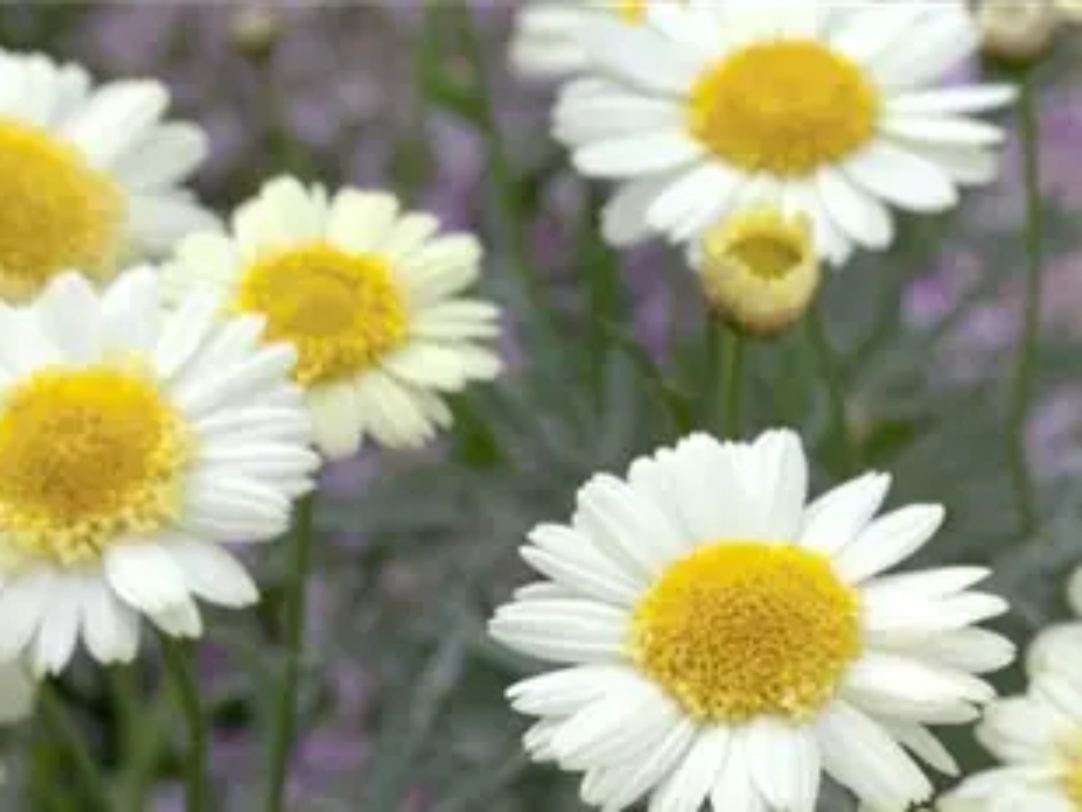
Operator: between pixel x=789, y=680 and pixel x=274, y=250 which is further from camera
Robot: Pixel x=274, y=250
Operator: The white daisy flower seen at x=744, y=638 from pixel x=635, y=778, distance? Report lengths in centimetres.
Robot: About 1.7 centimetres
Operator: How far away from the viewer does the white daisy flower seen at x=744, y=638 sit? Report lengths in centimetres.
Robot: About 45.0 centimetres
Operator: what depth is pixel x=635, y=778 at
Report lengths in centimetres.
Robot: About 44.5 centimetres
